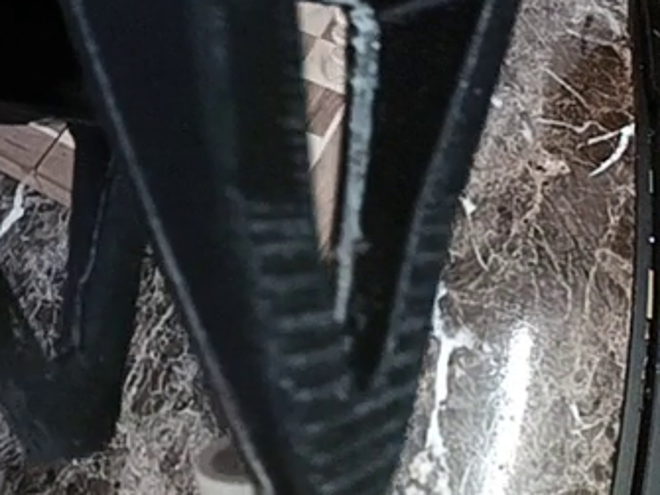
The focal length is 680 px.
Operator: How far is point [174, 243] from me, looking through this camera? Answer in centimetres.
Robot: About 5.4 cm.
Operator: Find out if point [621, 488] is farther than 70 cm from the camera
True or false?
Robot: false
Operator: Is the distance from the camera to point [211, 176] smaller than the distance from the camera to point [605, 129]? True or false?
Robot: true
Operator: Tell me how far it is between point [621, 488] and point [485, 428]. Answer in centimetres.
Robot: approx 7.9 cm
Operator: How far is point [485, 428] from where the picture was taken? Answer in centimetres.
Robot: Point [485, 428] sits about 30.9 cm away.
